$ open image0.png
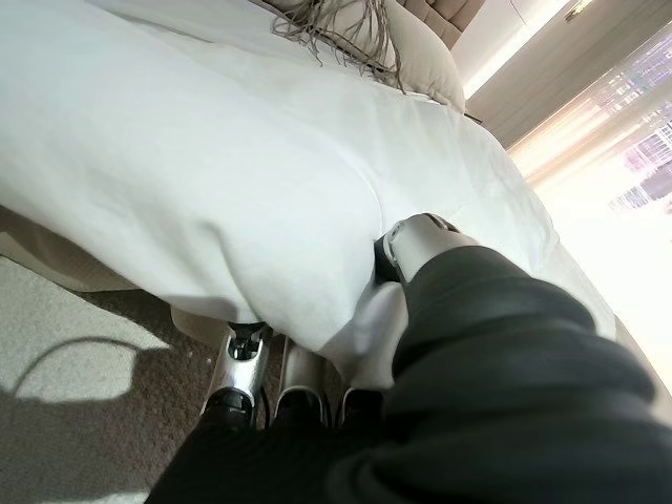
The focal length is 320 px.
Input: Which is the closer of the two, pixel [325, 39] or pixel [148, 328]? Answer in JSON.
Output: {"answer": "pixel [148, 328]"}
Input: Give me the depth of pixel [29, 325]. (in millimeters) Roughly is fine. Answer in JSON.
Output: {"answer_mm": 215}
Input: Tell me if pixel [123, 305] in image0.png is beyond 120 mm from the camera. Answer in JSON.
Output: {"answer": true}
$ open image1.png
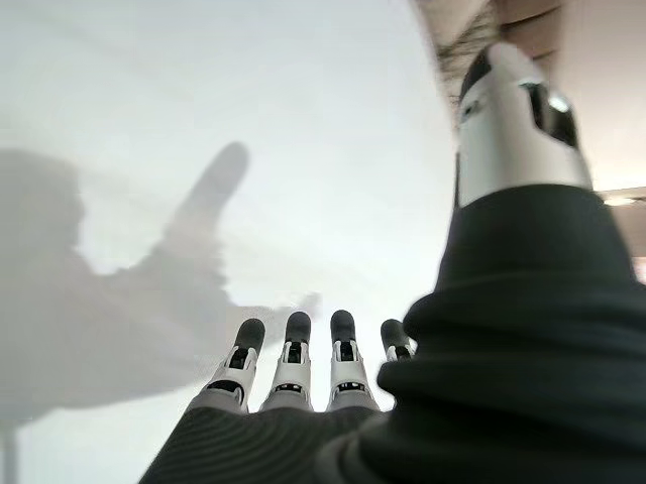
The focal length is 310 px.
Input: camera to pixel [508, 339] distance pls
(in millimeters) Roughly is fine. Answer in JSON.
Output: {"answer_mm": 53}
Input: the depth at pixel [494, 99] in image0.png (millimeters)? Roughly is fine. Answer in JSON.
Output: {"answer_mm": 2685}
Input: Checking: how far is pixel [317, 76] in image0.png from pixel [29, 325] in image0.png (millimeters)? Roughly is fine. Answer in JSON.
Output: {"answer_mm": 534}
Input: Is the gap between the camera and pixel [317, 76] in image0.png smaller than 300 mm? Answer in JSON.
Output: {"answer": false}
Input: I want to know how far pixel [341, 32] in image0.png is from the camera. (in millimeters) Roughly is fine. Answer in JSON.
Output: {"answer_mm": 983}
